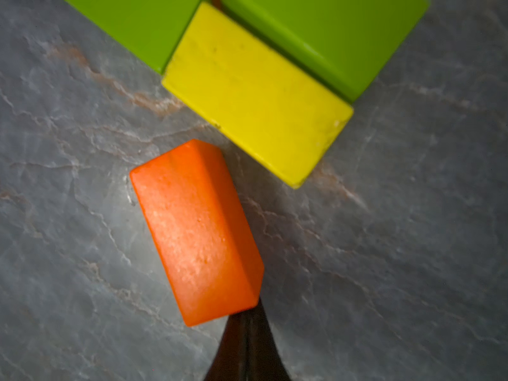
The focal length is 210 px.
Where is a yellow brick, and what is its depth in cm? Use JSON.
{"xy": [275, 111], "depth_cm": 6.8}
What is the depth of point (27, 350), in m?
0.13
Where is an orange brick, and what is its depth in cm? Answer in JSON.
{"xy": [182, 184], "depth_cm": 7.4}
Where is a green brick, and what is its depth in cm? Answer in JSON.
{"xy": [341, 37], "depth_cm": 6.4}
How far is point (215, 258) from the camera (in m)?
0.07
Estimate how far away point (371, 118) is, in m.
0.09
